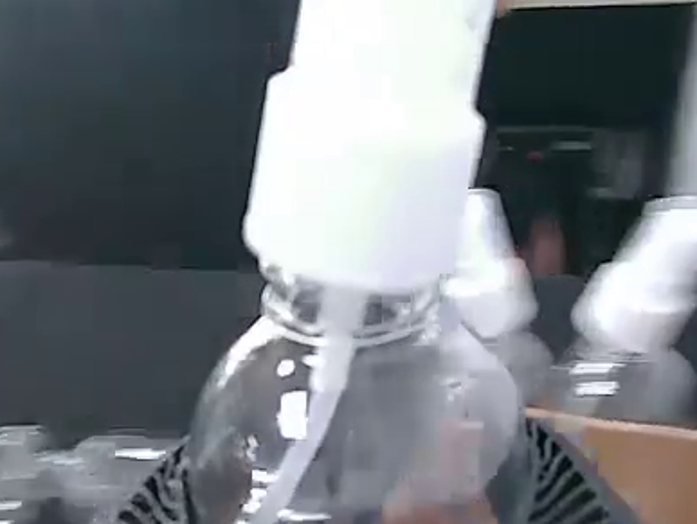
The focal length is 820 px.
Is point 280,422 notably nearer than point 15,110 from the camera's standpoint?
Yes

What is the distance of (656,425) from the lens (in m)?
0.245

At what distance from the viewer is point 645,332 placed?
224mm

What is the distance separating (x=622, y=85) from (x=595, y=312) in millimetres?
1846

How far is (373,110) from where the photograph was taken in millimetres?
88

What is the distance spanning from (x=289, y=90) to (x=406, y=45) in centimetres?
1.5

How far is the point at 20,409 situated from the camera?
1.319 feet

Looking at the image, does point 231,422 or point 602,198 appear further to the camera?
point 602,198

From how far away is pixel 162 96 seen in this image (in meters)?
0.704

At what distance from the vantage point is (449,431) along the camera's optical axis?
0.101 m

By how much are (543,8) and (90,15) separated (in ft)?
4.661

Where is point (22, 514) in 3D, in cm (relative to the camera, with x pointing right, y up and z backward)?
(-13.1, -10.1, -33.5)

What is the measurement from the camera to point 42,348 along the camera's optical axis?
451 millimetres

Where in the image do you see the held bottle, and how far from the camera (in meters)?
(357, 431), 0.098 meters

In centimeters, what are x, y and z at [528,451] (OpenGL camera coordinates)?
(2.5, -2.6, -11.1)

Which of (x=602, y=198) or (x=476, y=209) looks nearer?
(x=476, y=209)

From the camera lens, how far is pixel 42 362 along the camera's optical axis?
438mm
